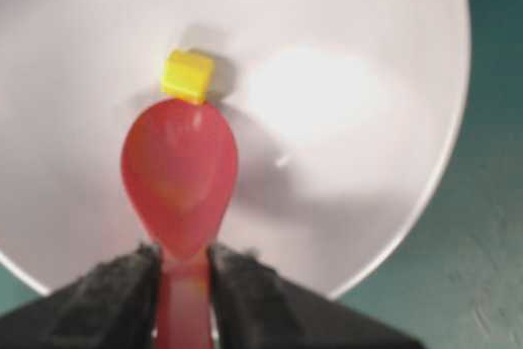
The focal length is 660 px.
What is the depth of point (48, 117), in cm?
22.3
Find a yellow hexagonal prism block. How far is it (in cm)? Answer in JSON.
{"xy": [186, 75], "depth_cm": 21.3}
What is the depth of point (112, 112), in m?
0.23
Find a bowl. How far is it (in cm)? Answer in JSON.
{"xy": [7, 110], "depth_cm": 21.4}
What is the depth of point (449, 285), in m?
0.24
